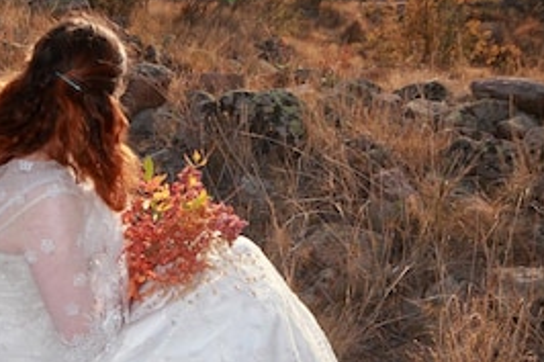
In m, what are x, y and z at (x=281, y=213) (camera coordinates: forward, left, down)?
(4.63, -0.04, 0.19)

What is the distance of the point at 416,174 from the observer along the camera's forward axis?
16.2 ft

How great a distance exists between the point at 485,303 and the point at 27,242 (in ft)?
7.39

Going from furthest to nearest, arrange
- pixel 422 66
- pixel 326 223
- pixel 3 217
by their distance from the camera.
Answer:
pixel 422 66 → pixel 326 223 → pixel 3 217

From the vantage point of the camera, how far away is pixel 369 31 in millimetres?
12286

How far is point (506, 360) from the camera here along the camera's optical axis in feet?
12.0

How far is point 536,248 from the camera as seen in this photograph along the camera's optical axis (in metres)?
4.52

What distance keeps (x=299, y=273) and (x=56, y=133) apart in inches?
87.2

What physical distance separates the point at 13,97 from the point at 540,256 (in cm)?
321

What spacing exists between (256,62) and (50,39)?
5352mm

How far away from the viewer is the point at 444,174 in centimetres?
510

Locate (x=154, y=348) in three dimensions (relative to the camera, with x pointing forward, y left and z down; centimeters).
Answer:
(238, 37, 52)

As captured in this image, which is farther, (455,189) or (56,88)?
(455,189)

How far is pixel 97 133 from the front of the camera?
234 centimetres

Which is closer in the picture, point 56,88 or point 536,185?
point 56,88

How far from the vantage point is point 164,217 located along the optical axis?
99.4 inches

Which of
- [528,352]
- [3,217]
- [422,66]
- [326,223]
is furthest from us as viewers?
[422,66]

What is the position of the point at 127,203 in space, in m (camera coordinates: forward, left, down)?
(2.55, 0.49, 0.08)

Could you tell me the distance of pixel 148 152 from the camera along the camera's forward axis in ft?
17.3

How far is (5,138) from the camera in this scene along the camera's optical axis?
7.52ft

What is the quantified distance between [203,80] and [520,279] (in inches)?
121

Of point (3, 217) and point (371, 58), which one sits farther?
point (371, 58)

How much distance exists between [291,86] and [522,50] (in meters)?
8.43
